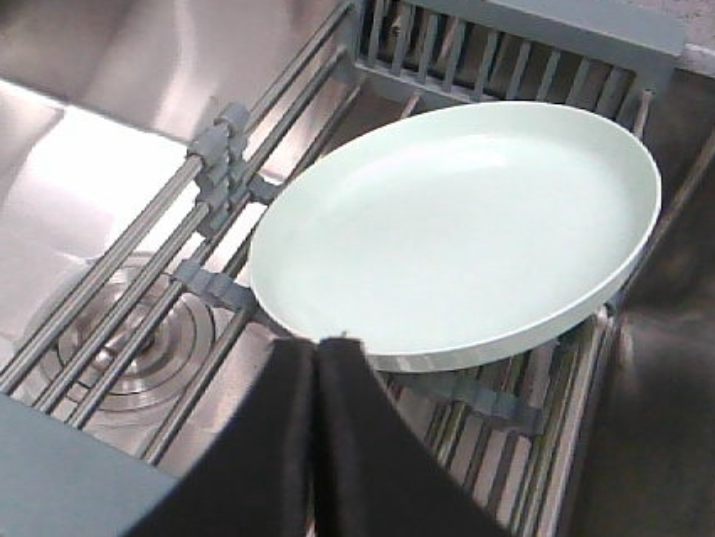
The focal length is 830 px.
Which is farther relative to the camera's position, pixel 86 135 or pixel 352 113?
pixel 86 135

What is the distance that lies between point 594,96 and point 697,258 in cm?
13.4

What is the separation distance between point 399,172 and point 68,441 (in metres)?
0.236

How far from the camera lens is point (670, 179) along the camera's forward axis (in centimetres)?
45.2

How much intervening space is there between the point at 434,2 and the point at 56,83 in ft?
1.085

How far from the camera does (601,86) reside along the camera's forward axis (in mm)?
464

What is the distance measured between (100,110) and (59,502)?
46.2 cm

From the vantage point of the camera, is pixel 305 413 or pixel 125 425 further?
pixel 125 425

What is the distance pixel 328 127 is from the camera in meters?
0.475

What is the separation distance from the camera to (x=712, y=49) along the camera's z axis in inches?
17.61

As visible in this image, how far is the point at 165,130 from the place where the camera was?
62.8cm

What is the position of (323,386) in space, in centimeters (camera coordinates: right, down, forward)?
(-0.4, 1.4, 10.1)

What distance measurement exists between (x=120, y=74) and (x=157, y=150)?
0.207 feet

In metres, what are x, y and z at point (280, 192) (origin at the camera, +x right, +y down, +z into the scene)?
(-0.040, -0.039, 0.422)

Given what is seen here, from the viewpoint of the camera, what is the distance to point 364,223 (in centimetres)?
41.1

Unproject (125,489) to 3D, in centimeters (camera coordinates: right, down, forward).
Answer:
(-6.6, 6.2, 23.9)

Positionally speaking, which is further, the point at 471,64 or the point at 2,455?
the point at 471,64

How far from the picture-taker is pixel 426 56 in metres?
0.487

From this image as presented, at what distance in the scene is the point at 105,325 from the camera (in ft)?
1.042

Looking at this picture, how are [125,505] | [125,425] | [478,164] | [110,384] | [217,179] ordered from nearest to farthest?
[125,505]
[110,384]
[217,179]
[478,164]
[125,425]

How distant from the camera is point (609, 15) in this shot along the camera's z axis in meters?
0.455

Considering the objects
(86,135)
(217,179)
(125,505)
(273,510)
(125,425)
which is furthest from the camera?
(86,135)

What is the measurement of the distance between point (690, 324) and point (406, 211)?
13.7 cm
